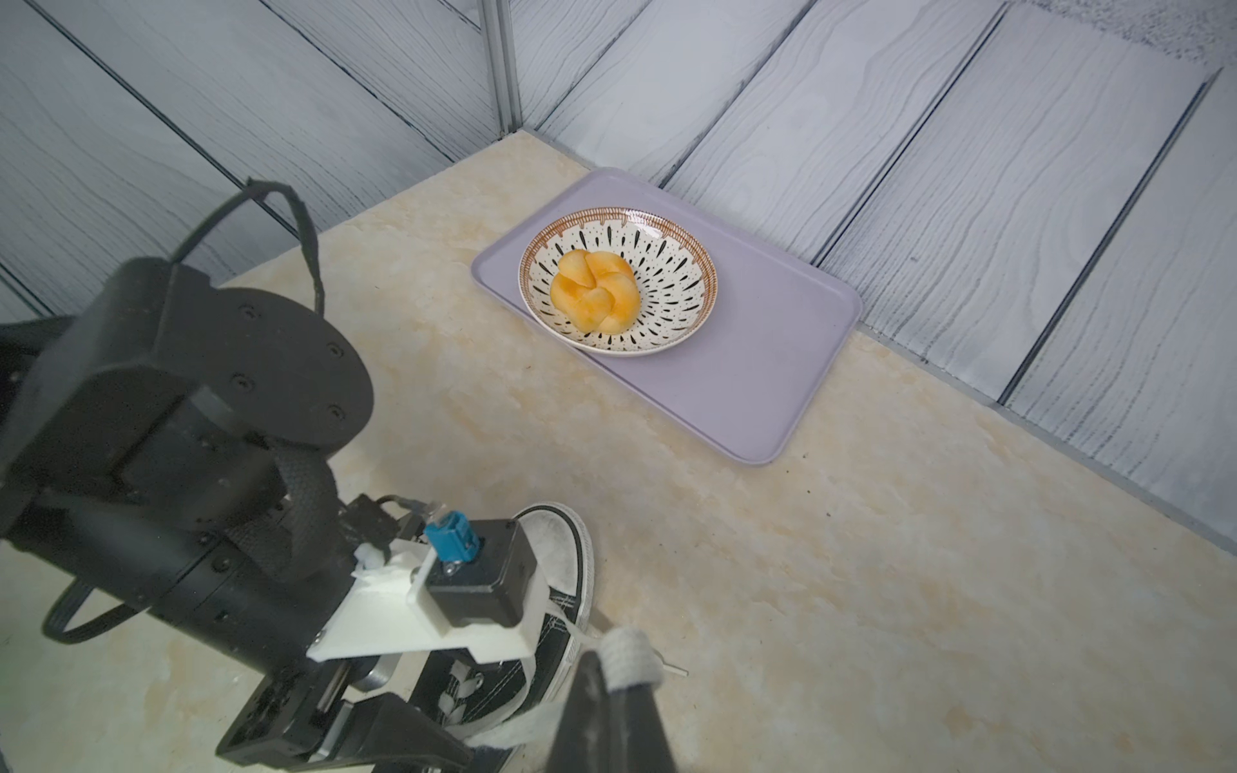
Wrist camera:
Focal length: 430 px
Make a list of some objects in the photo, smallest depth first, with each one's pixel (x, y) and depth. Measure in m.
- yellow bread bun: [599, 292]; 0.417 m
- purple tray: [743, 382]; 0.422 m
- patterned ceramic bowl: [676, 277]; 0.474 m

